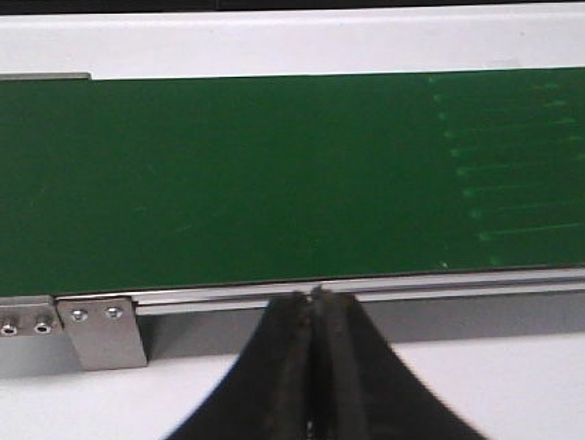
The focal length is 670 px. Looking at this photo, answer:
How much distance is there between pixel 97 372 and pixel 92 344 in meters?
0.030

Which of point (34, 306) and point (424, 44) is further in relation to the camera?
point (424, 44)

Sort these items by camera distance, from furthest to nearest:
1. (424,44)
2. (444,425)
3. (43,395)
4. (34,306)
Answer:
(424,44) > (43,395) > (34,306) > (444,425)

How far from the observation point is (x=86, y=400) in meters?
0.365

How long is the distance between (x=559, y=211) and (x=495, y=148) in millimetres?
54

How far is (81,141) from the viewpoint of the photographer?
15.05 inches

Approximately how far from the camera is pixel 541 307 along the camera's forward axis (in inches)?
16.16

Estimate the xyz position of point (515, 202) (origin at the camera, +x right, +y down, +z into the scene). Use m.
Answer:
(0.123, -0.010, 0.367)

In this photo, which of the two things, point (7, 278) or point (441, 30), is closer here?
point (7, 278)

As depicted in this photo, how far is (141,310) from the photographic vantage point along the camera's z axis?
1.095 ft

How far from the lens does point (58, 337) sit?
1.270 ft

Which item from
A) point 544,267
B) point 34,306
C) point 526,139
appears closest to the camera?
point 34,306

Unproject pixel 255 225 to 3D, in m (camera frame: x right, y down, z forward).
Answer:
(-0.019, 0.003, 0.351)

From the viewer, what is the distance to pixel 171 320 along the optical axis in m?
0.398

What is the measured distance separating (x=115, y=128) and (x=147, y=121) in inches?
0.72

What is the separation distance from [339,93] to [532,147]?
120 mm

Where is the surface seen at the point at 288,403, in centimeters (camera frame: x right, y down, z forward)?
(0.0, 2.3, 8.4)

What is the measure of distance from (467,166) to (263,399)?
1.050ft

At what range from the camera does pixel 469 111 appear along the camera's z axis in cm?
41.0

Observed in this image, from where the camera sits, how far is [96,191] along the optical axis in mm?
361

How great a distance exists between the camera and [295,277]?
333 millimetres

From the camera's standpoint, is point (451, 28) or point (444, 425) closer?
point (444, 425)

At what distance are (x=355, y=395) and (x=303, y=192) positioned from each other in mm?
285
